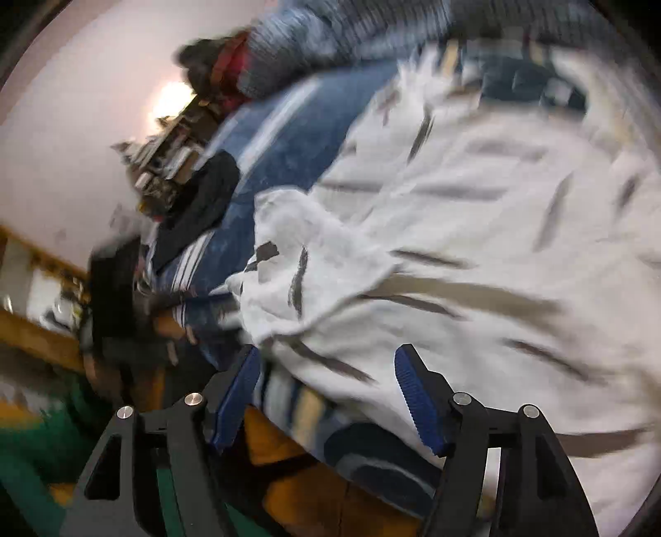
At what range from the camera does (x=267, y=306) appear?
0.876ft

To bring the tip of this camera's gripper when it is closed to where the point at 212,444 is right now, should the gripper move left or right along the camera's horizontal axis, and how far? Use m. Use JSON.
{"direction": "left", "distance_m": 0.037}

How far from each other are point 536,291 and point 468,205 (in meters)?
0.105

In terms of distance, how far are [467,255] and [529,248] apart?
59 millimetres

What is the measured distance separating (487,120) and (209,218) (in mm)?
509

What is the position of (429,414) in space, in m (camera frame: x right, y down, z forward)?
(0.034, 0.046, 0.074)

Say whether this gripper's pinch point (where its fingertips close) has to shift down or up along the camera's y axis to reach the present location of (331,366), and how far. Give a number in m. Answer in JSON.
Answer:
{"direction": "down", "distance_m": 0.043}

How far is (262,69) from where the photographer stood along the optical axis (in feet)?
1.941

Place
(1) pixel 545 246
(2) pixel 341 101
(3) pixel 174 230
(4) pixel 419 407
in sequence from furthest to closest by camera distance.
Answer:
(3) pixel 174 230 → (2) pixel 341 101 → (1) pixel 545 246 → (4) pixel 419 407

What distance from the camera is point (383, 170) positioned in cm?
28.8

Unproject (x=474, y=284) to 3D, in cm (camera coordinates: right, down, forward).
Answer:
(11.7, 0.4, 18.3)

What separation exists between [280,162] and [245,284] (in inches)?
9.65

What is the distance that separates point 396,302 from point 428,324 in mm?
33

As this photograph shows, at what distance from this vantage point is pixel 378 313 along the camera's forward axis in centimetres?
21.2

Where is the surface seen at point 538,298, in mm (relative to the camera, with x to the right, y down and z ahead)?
(161, 14, 148)

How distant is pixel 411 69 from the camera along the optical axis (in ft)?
1.124

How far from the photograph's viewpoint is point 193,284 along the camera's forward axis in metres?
0.408

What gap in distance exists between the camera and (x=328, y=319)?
9.04 inches

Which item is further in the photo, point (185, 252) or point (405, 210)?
point (185, 252)

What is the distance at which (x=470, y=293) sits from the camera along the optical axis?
0.182 meters

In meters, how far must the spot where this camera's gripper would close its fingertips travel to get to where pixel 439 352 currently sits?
0.105

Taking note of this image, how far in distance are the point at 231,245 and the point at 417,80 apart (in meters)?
0.427

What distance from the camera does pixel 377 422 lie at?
0.187 meters

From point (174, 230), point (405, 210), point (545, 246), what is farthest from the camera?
point (174, 230)

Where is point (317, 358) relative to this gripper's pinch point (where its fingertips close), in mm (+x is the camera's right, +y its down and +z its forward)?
(-14, 38, 103)

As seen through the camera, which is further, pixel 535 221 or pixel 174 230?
pixel 174 230
